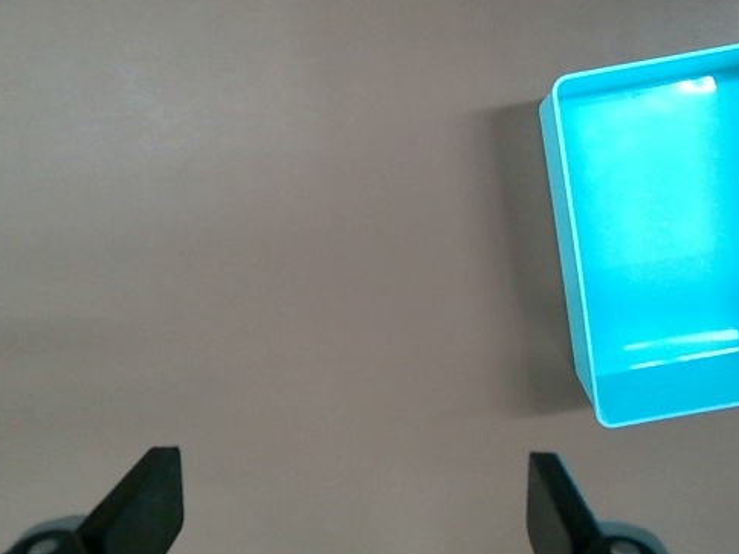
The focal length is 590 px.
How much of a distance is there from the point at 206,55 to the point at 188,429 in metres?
0.40

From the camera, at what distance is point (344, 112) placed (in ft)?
1.97

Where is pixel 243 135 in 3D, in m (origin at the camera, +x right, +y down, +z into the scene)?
(-0.129, -0.147, 0.610)

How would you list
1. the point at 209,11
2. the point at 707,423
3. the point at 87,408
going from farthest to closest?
the point at 87,408 → the point at 707,423 → the point at 209,11

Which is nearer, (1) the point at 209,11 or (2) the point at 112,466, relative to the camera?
(1) the point at 209,11

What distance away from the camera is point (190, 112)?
61.0cm

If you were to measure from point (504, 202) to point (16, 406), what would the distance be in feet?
1.91

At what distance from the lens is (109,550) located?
0.12 meters

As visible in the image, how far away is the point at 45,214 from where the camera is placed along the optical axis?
0.64 metres

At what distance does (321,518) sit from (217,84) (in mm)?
486

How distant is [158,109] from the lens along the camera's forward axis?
61.1cm

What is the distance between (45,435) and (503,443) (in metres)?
0.51

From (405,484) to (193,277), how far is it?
1.069 feet

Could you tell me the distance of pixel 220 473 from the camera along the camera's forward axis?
26.75 inches

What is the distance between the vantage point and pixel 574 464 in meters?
0.65

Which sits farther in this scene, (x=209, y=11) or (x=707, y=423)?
(x=707, y=423)

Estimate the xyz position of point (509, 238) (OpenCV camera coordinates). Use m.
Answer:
(0.146, -0.040, 0.611)

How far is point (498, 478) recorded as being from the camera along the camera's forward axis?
659mm

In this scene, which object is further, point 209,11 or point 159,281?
point 159,281

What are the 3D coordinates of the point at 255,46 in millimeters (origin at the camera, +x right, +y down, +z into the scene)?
(-115, -234, 593)

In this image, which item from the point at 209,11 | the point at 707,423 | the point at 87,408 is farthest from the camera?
the point at 87,408

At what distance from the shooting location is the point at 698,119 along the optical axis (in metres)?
0.57

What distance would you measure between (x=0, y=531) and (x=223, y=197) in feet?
1.55
